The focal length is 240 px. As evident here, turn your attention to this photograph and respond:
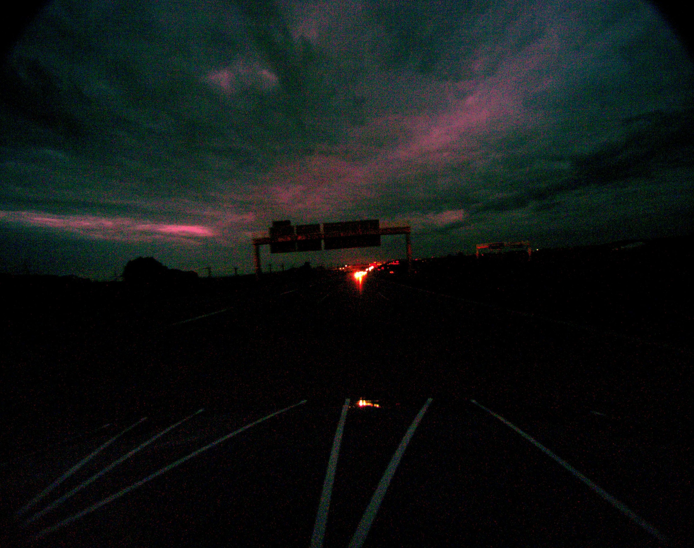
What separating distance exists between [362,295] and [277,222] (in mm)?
26976

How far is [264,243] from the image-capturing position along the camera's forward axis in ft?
127

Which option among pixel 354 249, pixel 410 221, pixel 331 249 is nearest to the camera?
pixel 410 221

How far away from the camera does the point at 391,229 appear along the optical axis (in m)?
37.3

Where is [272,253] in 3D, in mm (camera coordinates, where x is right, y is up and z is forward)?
(-12432, 3870, 40157)

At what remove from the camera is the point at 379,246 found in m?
38.8

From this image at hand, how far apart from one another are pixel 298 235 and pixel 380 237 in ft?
43.0

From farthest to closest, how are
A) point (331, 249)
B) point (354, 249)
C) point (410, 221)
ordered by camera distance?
point (354, 249) → point (331, 249) → point (410, 221)

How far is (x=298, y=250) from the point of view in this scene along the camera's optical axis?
39.9 metres

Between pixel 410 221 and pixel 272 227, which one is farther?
pixel 272 227

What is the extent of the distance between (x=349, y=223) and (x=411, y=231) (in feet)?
31.9

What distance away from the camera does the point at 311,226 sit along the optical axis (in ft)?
130

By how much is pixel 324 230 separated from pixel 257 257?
11.4 m

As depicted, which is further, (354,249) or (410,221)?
(354,249)

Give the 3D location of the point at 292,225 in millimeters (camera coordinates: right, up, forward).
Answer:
(-9065, 8323, 39634)

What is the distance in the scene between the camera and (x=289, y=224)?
130 ft

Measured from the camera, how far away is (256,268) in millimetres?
38992

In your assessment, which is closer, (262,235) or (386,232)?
(386,232)

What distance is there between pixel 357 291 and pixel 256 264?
905 inches

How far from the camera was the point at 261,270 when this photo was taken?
131 ft

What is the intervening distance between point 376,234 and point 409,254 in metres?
6.01

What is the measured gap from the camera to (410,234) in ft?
122

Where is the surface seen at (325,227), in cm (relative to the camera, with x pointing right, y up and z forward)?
(-362, 790, 3922)
